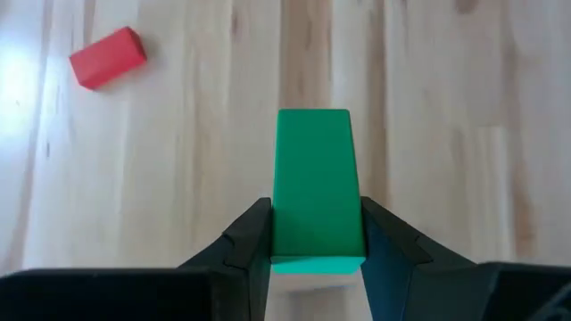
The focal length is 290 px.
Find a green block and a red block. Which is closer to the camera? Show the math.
Green block: at (316, 189), depth ≈ 10.0 cm
Red block: at (108, 57), depth ≈ 24.9 cm
Compare the depths: 10.0 < 24.9
Closer: green block
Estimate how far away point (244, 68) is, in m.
0.249
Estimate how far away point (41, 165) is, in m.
0.259
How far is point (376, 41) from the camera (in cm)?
24.0
